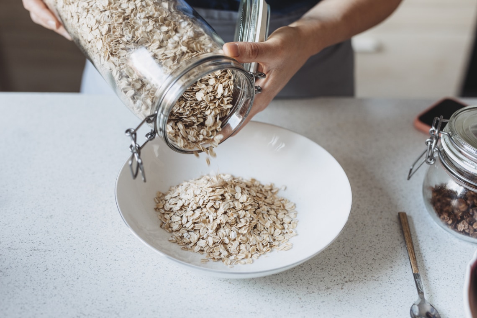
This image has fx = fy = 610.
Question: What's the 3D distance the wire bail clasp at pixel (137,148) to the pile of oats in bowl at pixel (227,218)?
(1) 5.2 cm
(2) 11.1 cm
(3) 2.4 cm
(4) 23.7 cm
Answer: 2

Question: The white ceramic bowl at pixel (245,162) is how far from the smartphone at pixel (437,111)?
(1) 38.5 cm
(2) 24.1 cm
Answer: 2

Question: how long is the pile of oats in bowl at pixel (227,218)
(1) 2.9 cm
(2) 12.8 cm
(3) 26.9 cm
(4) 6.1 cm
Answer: 2

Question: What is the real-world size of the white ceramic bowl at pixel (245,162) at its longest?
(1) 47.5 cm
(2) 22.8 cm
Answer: 2

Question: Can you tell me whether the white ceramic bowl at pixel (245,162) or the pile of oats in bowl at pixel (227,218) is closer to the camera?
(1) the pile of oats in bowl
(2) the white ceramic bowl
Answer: 1

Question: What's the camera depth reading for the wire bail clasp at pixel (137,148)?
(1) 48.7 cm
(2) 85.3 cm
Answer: 1

